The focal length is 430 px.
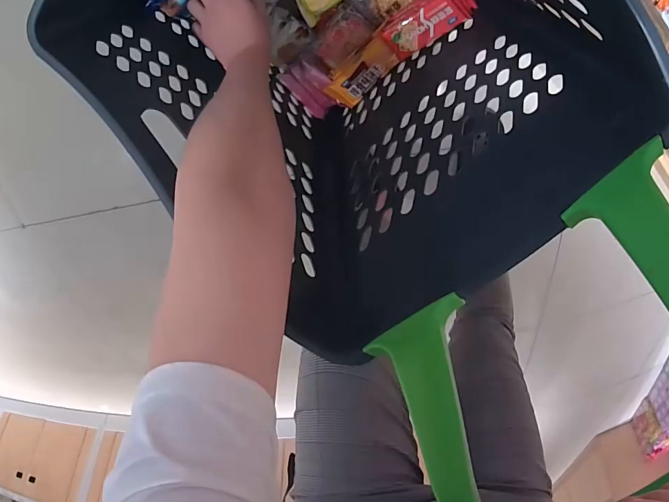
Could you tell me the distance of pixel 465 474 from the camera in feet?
0.896

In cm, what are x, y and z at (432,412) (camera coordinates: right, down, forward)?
(7.6, 12.7, 30.8)

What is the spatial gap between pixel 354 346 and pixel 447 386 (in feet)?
0.364

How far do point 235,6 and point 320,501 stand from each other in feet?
1.971

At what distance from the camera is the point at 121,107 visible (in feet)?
1.114

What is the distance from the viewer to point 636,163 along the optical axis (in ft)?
0.811

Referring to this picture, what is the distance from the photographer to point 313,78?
59.1 cm

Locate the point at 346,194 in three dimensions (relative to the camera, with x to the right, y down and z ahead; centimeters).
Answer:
(1.5, -7.1, 53.0)

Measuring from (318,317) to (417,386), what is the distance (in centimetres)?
12.9

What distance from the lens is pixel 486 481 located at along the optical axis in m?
0.496

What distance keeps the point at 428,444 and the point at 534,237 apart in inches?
6.94

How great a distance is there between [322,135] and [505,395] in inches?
19.65

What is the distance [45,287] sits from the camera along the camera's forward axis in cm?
126.8

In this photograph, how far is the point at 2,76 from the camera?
747 millimetres

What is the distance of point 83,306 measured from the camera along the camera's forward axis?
1324 mm

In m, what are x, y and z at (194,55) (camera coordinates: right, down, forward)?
(-0.181, -0.249, 0.484)

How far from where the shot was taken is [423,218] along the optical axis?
1.305 ft
